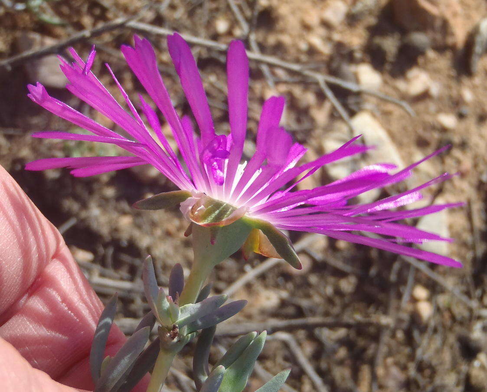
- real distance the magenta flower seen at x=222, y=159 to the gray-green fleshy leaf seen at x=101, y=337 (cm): 2.7
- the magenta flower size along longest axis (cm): 5.0
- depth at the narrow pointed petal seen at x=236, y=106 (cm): 7.9
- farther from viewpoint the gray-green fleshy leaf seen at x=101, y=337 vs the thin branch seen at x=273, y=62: thin branch
